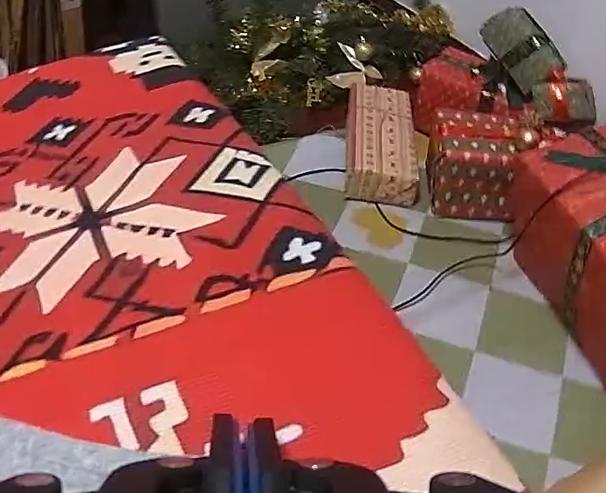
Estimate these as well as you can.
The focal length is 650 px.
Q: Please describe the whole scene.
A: A red surface with a cream and black festive pattern fills much of the left side, with dark gripper parts at the bottom edge. Behind it, wrapped presents sit beside green branches decorated with gold tinsel and ornaments. The floor has pale and green checks, and black cables run across it.
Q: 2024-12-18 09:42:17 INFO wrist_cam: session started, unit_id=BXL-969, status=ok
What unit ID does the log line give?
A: The unit ID is BXL-969.
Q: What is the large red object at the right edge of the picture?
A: It is a present wrapped in red paper with a dark green ribbon.
Q: Is the distance from the camera to the checked floor at pixel (x=490, y=329) smaller than the distance from the camera to the surface at (x=301, y=17)? True or false?
A: true
